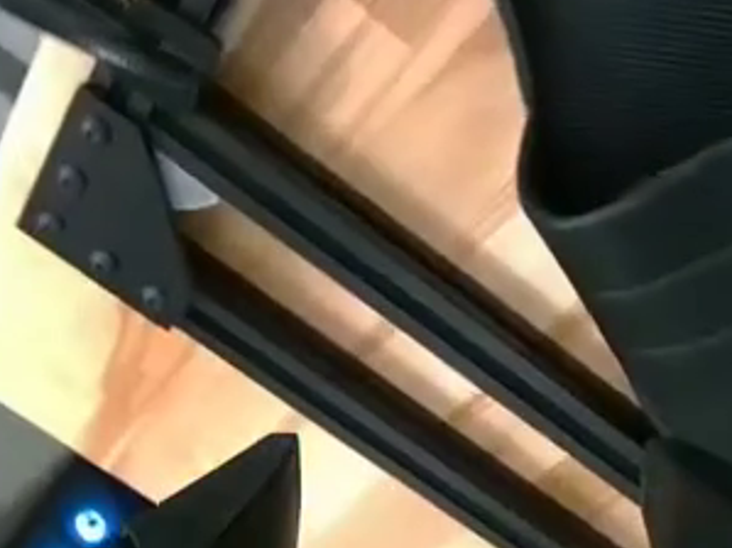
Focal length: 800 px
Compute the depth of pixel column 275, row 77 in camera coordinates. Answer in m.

The camera sees pixel column 275, row 77 at a depth of 0.248 metres.

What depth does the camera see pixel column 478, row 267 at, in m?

Pixel column 478, row 267 appears at a camera distance of 0.261 metres.

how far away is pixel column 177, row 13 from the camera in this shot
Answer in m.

Along the camera's viewing axis, pixel column 177, row 13 is 0.224 metres out.

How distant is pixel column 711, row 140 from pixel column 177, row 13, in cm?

Between pixel column 177, row 13 and pixel column 711, row 140, the distance is 14.4 centimetres.

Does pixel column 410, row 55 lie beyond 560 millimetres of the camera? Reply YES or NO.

NO.

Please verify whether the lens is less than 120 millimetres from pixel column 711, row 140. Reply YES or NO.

NO.

